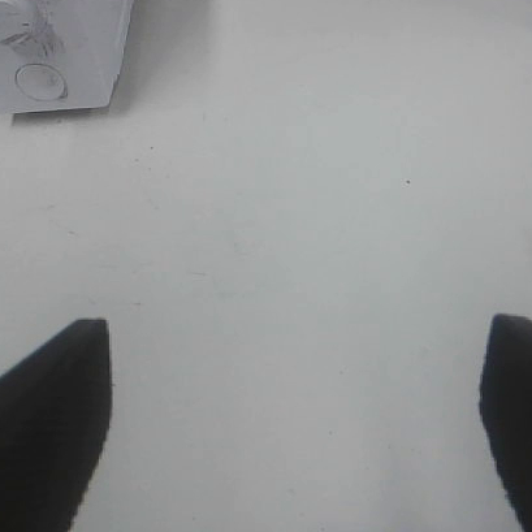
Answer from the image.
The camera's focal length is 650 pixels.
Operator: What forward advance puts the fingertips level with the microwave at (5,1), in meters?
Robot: roughly 0.353m
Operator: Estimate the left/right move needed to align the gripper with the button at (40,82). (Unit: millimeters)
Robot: left 187mm
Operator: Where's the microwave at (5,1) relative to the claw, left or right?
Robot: left
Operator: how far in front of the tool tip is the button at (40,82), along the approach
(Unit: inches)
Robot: roughly 15.9in
